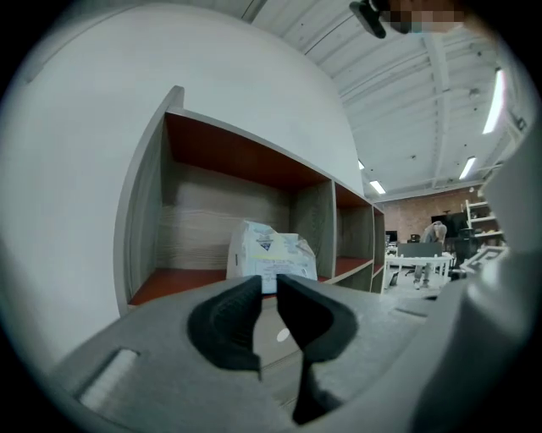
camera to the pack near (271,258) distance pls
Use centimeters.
About 15.9 cm.
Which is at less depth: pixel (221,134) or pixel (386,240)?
Pixel (221,134).
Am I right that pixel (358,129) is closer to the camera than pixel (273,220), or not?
Nope.
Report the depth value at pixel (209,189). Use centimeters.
About 23.8 cm.
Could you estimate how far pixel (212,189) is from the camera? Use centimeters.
About 24.2 cm.
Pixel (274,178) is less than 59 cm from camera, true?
Yep.
